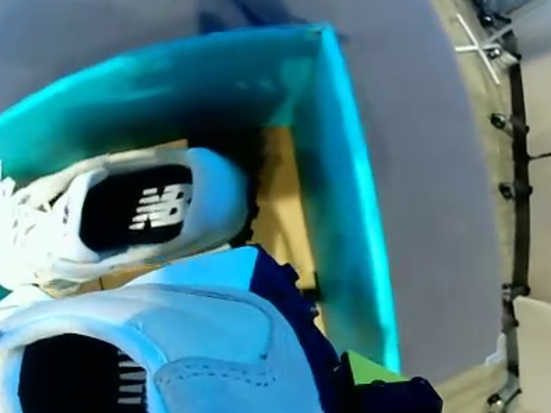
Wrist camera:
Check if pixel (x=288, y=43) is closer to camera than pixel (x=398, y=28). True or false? True
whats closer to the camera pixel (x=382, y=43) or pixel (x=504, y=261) pixel (x=382, y=43)
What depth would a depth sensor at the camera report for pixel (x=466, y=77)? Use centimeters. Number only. 117.0
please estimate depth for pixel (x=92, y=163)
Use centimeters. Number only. 16.1
